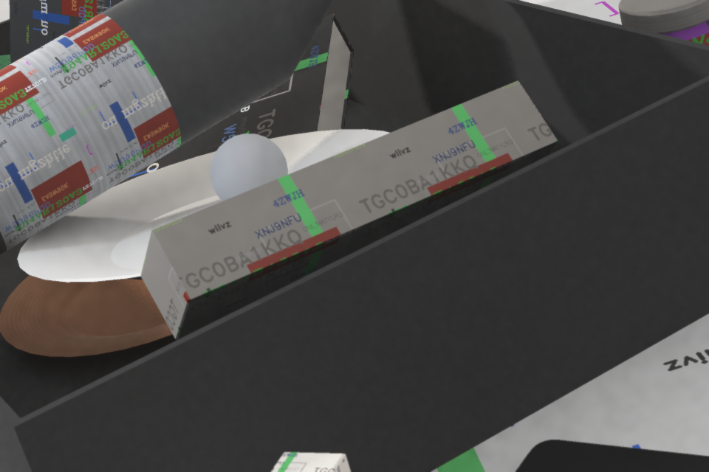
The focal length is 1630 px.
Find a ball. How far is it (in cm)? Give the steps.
Pixel: (246, 164)
Edge pixels: (210, 176), (278, 148)
Span in pixels = sqrt((278 - 210)^2 + (176 - 148)^2) = 74 px
Real span: about 4.0 cm
Depth = focal length * real span / span in pixels = 1630 * 4.0 / 74 = 88.1 cm
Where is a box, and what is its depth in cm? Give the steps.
Pixel: (336, 207)
Edge pixels: (150, 292), (532, 102)
Span in pixels = sqrt((532 - 150)^2 + (292 - 102)^2) = 427 px
Real span: about 20.7 cm
Depth = focal length * real span / span in pixels = 1630 * 20.7 / 427 = 79.0 cm
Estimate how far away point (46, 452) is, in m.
0.663
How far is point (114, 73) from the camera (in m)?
0.887
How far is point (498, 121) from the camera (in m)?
0.786
